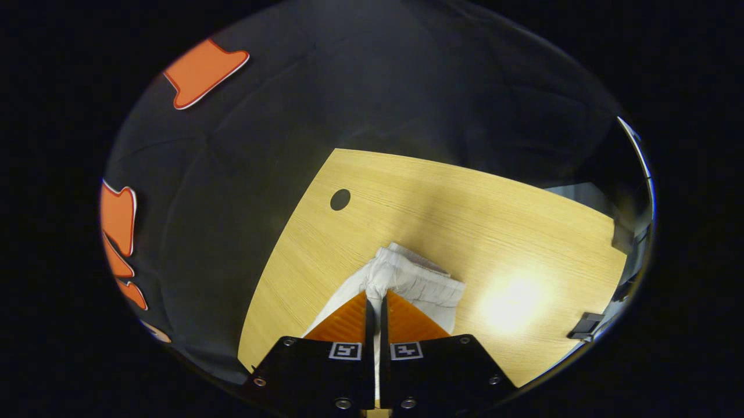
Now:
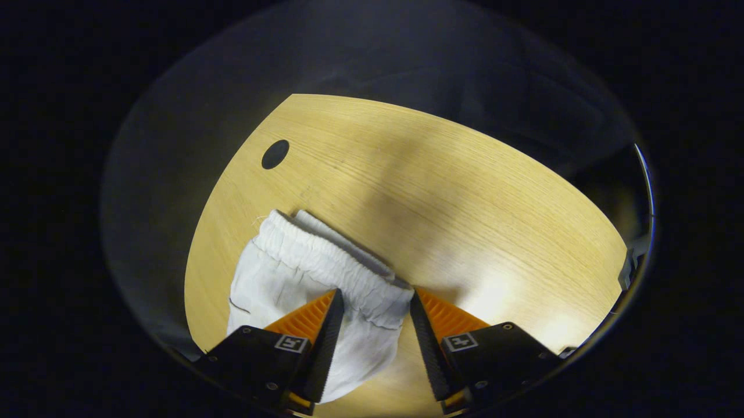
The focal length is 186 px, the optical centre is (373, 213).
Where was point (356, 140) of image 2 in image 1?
[398, 187]
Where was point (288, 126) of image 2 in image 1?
[343, 178]
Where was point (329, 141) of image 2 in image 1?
[381, 189]
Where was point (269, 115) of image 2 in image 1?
[322, 168]
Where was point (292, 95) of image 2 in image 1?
[335, 150]
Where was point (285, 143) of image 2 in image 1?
[346, 191]
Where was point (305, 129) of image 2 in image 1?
[358, 180]
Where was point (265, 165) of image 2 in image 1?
[334, 207]
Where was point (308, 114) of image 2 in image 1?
[357, 168]
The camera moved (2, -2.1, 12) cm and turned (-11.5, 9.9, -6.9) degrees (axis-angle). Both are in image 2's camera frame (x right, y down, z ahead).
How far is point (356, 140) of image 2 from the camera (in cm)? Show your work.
Same point in image 1: (398, 187)
Lens distortion: too large to triangulate
Depth: about 19.7 cm
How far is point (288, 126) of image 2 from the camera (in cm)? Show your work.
Same point in image 1: (343, 178)
Lens distortion: too large to triangulate
Depth: about 24.5 cm
